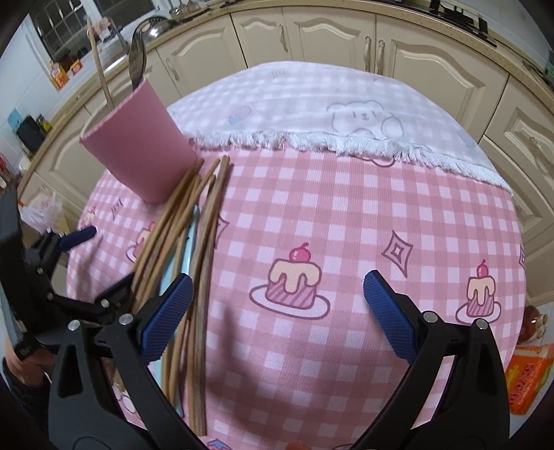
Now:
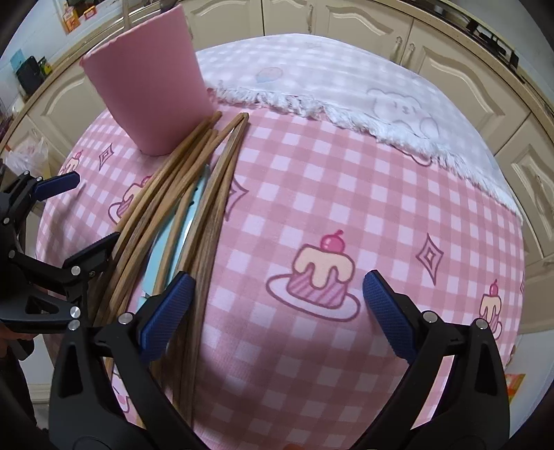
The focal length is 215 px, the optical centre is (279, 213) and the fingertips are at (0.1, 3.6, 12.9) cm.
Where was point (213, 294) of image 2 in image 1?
[211, 307]
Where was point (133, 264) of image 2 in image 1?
[149, 292]
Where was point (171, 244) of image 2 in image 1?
[175, 272]
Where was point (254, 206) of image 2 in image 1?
[235, 234]
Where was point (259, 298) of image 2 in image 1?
[245, 306]
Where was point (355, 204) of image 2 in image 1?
[318, 218]
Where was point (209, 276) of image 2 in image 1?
[207, 293]
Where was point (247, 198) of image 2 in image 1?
[229, 228]
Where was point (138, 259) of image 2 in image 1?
[152, 288]
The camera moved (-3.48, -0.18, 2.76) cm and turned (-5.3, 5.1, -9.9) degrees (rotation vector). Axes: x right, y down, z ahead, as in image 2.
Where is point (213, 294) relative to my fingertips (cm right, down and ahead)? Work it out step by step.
Match in image 1: (211, 307)
Lens distortion: too large to triangulate
Estimated depth ≈ 11.5 cm
Right of the camera ≈ -3.8 cm
Down from the camera ≈ 4.7 cm
Offset = (right, down, depth) - fingertips = (-3.8, 4.7, 11.5) - (0.1, 3.6, 12.9) = (-3.9, 1.1, -1.4) cm
Between the fingers? maybe
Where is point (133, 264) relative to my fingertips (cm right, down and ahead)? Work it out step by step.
Match in image 1: (149, 292)
Lens distortion: too large to triangulate
Estimated depth ≈ 11.5 cm
Right of the camera ≈ -9.6 cm
Down from the camera ≈ 3.4 cm
Offset = (right, down, depth) - fingertips = (-9.6, 3.4, 11.5) - (0.1, 3.6, 12.9) = (-9.7, -0.2, -1.4) cm
Between the fingers? no
